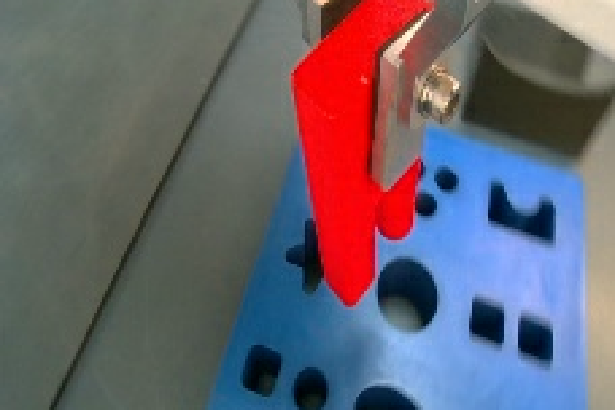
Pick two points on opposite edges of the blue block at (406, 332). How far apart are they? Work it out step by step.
Actual size ~ 22.3 cm
Edge pixels: (253, 281), (583, 391)
Size in pixels = sqrt((583 - 253)**2 + (391 - 281)**2) = 348 px
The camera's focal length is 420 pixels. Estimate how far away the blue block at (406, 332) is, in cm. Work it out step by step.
Distance from the camera = focal length * actual size / size in pixels = 420 * 22.3 / 348 = 26.9 cm
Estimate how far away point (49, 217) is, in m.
0.305
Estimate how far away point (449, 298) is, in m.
0.293
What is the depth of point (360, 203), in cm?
15.4
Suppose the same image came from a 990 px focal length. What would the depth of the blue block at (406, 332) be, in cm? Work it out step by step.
Distance from the camera = focal length * actual size / size in pixels = 990 * 22.3 / 348 = 63.4 cm
